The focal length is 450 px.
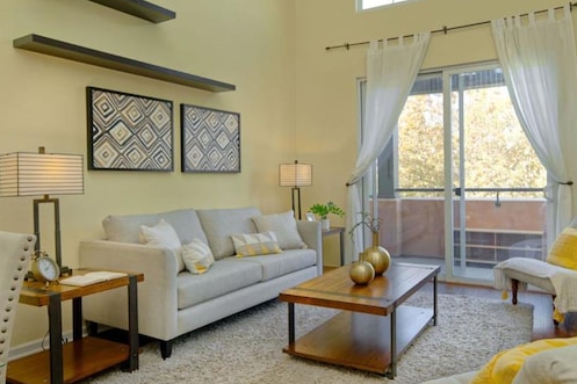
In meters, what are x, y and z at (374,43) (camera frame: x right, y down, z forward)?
(1.02, -1.75, 5.40)

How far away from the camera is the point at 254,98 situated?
530 cm

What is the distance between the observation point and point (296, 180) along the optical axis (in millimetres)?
5279

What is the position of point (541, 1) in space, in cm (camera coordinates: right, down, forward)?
(253, -190, 453)

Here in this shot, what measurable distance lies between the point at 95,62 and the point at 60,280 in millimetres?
1696

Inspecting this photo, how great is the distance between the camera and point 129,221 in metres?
3.48

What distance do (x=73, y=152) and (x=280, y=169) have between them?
2408 mm

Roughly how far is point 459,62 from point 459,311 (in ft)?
8.87

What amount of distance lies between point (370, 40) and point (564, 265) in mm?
3302

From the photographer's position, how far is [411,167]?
5.25 metres

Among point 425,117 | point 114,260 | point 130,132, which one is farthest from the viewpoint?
point 425,117

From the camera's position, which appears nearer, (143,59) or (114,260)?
(114,260)

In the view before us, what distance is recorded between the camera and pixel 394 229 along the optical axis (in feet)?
17.9

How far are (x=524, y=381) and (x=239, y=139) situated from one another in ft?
14.6

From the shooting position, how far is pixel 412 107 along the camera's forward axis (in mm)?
5254

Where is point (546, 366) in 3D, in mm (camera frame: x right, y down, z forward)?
(433, 293, 736)

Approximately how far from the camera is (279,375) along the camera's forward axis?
8.69 feet

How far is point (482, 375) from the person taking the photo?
3.52 feet

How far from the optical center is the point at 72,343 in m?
3.02

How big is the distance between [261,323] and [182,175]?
1.60 metres

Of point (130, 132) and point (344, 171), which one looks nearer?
point (130, 132)

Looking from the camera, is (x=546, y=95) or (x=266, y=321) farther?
(x=546, y=95)

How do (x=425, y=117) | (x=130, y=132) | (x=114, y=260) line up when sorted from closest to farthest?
(x=114, y=260) < (x=130, y=132) < (x=425, y=117)
